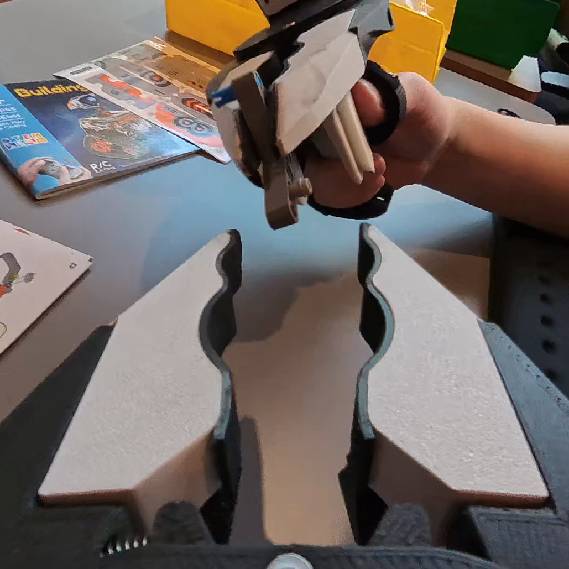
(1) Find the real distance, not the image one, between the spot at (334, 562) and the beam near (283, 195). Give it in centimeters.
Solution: 10.2
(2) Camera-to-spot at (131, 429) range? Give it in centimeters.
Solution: 7.4
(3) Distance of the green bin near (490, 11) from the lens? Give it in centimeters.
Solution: 62.7
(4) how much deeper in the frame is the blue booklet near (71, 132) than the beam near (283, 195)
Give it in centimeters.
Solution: 18.3
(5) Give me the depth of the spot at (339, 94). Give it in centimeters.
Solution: 15.2
